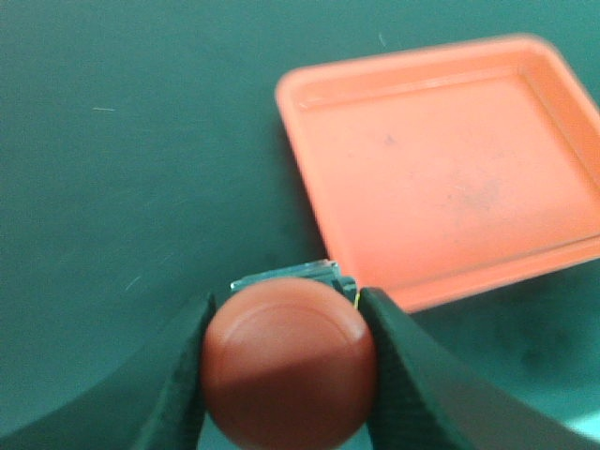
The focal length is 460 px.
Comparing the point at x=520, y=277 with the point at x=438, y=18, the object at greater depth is the point at x=438, y=18.
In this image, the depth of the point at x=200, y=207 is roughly 431 mm.
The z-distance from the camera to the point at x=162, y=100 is 480 mm.
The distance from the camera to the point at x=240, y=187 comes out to 444 mm.
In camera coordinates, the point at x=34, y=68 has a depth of 483 mm.
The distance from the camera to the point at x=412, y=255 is 424 mm.
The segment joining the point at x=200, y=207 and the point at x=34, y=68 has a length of 236 mm.
